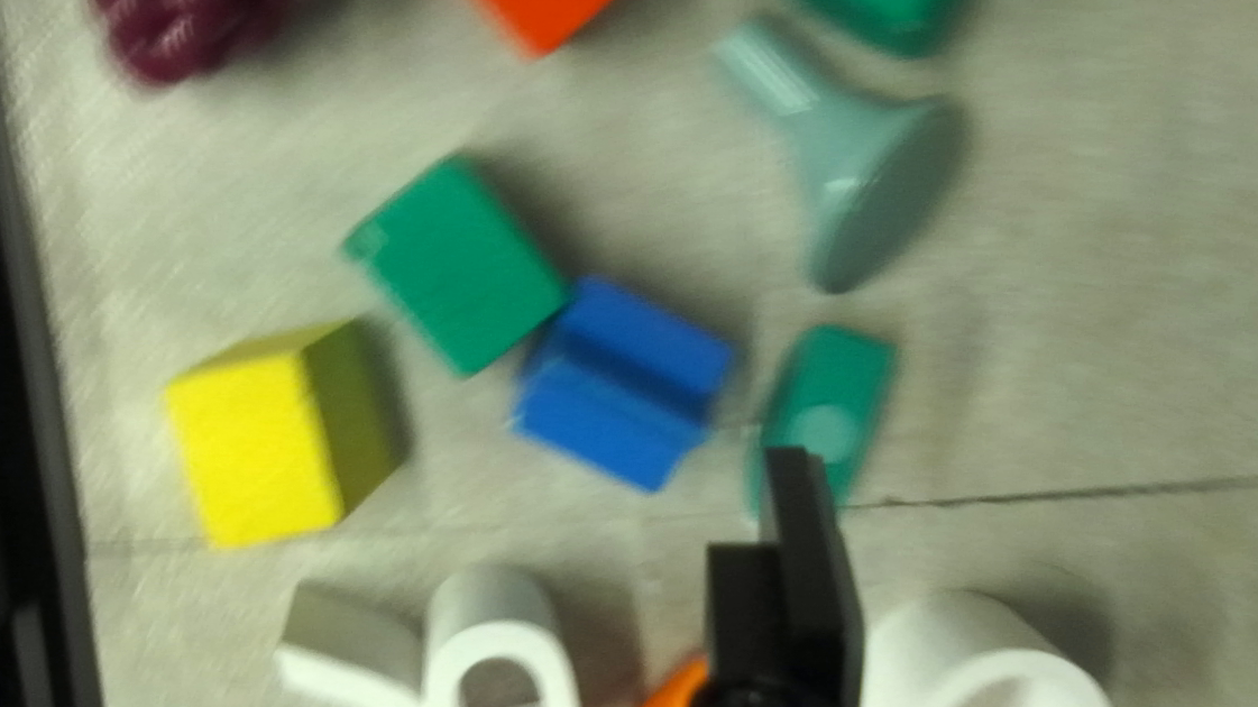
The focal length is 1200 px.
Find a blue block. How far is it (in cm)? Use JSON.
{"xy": [623, 378], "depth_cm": 27.2}
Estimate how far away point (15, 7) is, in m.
0.264
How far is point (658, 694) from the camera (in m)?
0.323
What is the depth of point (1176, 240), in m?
0.329
